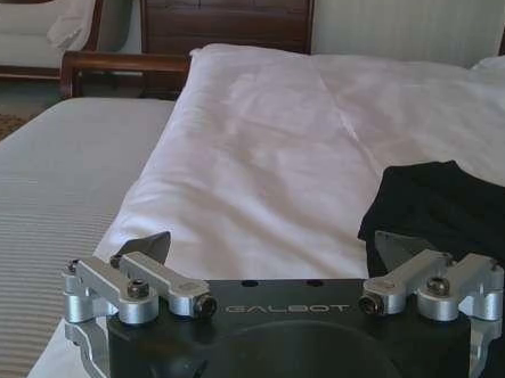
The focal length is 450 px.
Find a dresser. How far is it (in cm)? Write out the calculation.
Location: (193, 9)
Edges: (141, 13), (312, 13)
Apparent span = 312 - 141 = 171 px
True span ≈ 110.3 cm
Depth = focal length · true span / apparent span = 450 · 110.3 / 171 = 290.3 cm
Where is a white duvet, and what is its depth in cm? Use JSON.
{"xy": [261, 178], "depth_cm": 55.9}
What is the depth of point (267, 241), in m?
0.419
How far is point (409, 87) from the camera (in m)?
1.060
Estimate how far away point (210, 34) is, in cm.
293.8
